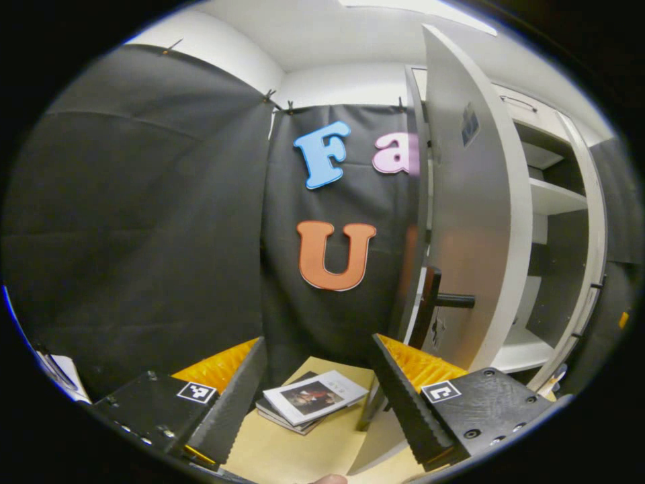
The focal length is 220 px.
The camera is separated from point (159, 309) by 50.4 centimetres.
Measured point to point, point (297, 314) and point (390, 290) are 43.9 centimetres apart.
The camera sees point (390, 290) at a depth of 85.1 centimetres.
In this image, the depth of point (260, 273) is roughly 93.5 centimetres.
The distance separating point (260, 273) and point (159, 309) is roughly 49.7 centimetres.
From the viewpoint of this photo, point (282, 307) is 95.9 centimetres away.
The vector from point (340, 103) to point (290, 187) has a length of 58.5 centimetres.
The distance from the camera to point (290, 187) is 92.3 centimetres.
